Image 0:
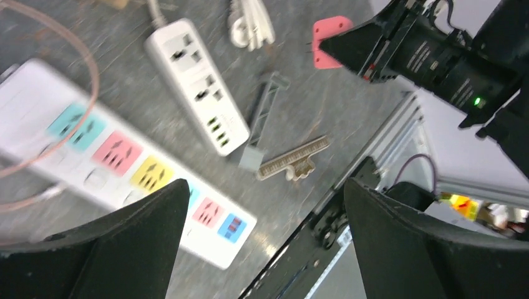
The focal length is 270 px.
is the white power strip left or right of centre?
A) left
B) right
A
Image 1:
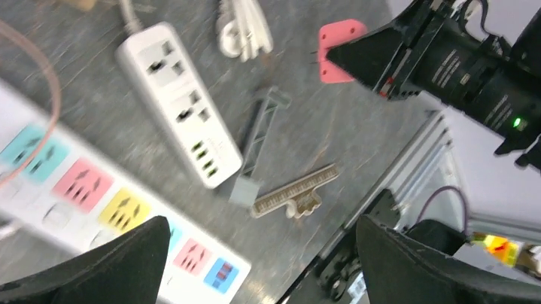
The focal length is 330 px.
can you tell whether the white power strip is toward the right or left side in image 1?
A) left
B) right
A
